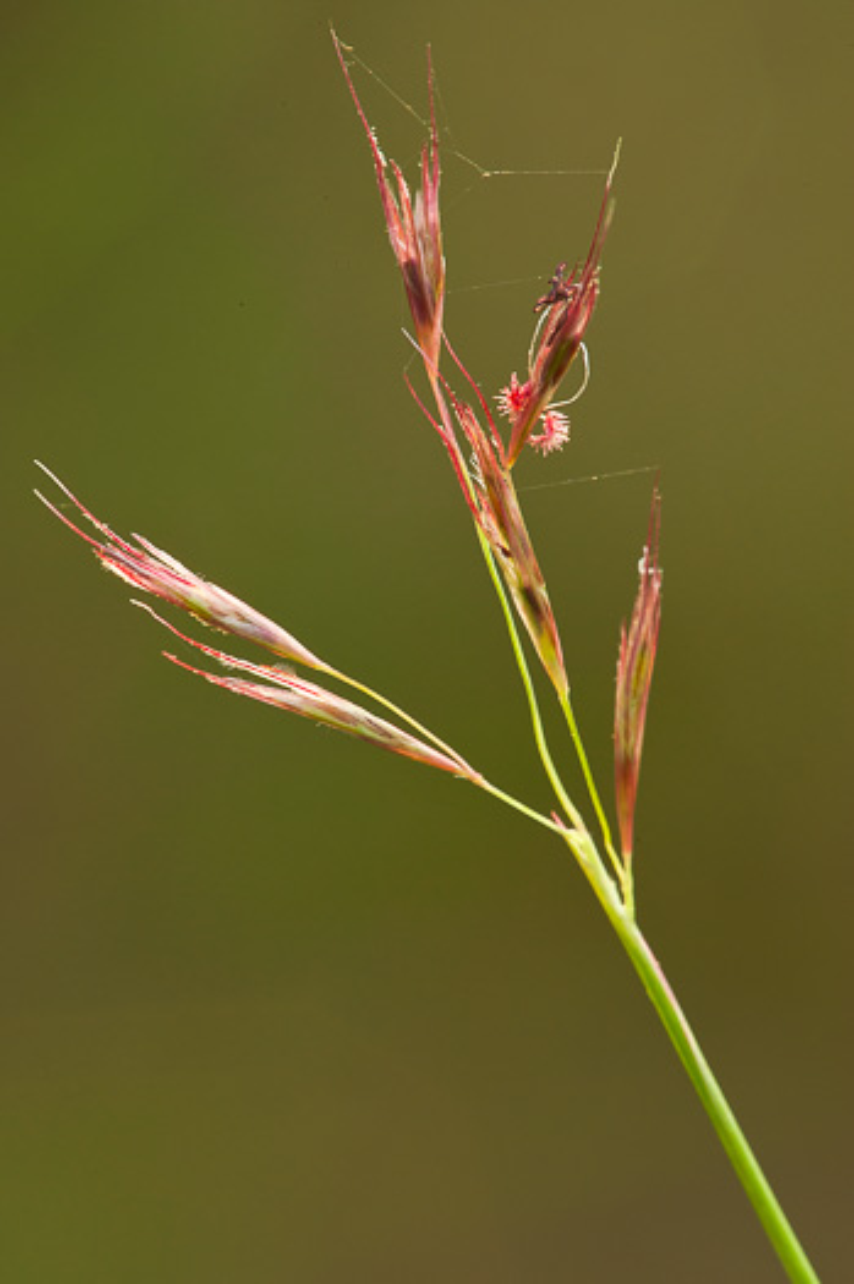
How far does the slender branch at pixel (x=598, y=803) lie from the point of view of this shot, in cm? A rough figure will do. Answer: 6
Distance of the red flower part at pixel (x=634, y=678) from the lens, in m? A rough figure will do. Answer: 0.06
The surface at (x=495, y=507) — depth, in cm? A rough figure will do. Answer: 6
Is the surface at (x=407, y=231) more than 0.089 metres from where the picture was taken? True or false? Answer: False.
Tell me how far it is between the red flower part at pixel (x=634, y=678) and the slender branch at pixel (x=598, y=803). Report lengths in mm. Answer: 4
